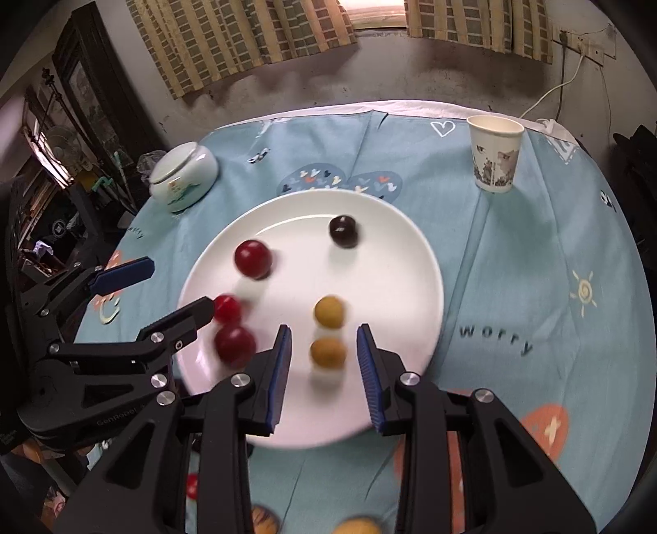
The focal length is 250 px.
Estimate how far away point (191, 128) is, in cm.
110.6
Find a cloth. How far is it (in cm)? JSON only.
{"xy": [518, 312], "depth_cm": 17.3}
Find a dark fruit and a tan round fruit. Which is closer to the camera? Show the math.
Dark fruit: at (251, 254), depth: about 24.0 cm
Tan round fruit: at (327, 351), depth: about 18.0 cm
Comparison: 18.0 < 24.0
Closer: tan round fruit
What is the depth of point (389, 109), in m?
0.391
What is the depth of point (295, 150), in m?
0.389
